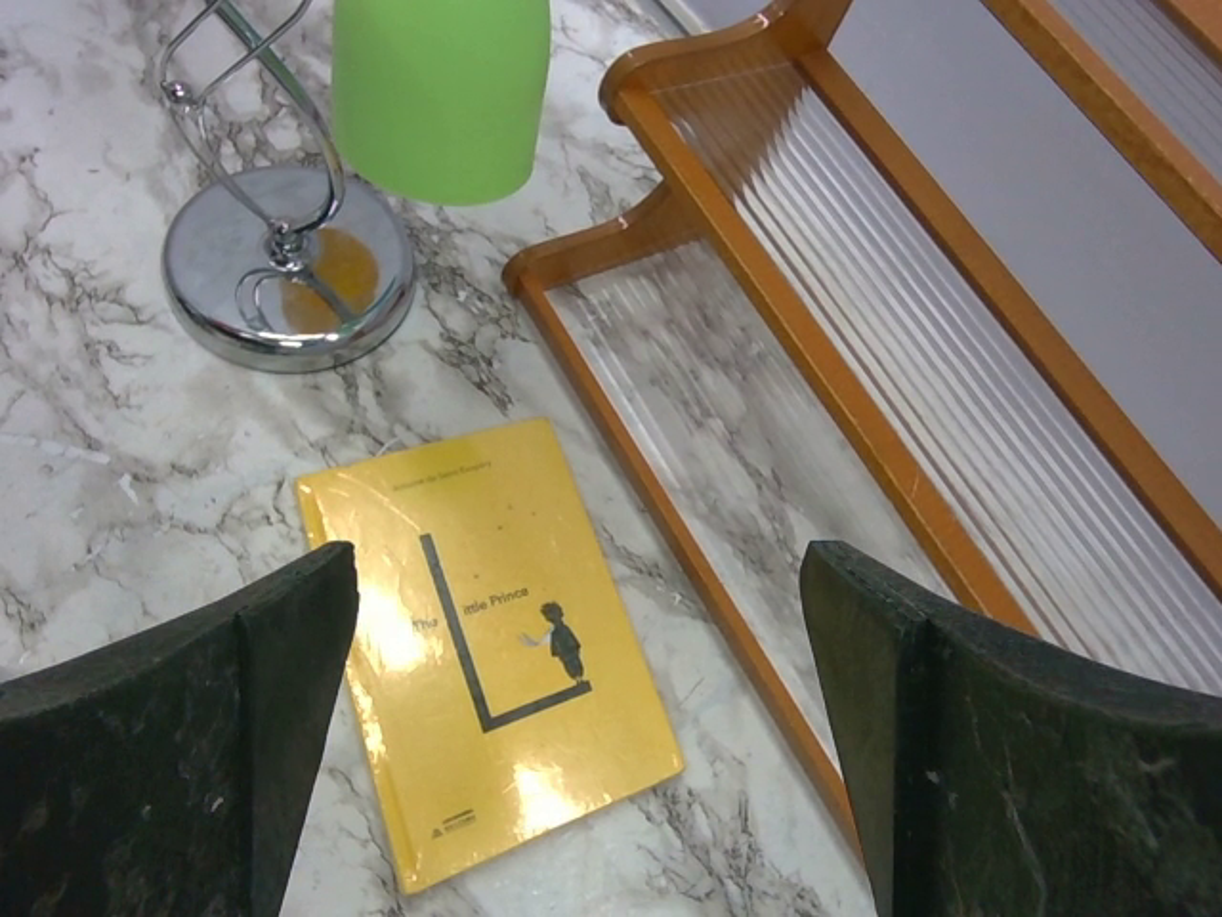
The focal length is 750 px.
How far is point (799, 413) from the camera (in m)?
0.517
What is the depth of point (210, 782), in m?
0.092
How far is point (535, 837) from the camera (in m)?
0.364
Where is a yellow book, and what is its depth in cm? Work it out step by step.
Position in the image: (510, 715)
Edge pixels: (441, 442), (543, 832)
Size in pixels = sqrt((543 - 441)**2 + (832 - 442)**2) = 403 px
Real size ~ 21.3 cm
Depth = focal length * real size / size in pixels = 750 * 21.3 / 403 = 39.6 cm
